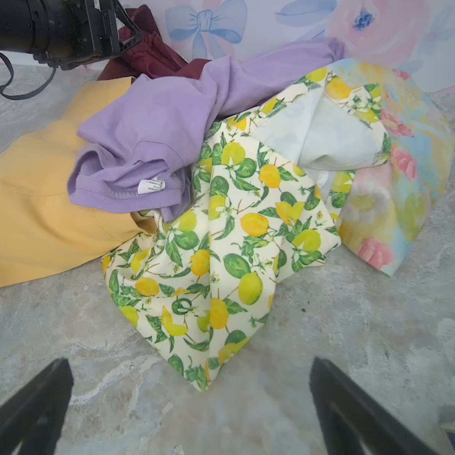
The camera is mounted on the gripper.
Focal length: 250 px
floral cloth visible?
yes
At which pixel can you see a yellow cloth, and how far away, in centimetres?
(23, 220), 25 cm
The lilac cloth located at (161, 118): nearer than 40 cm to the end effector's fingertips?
yes
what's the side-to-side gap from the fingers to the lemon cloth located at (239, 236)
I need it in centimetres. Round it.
right by 4
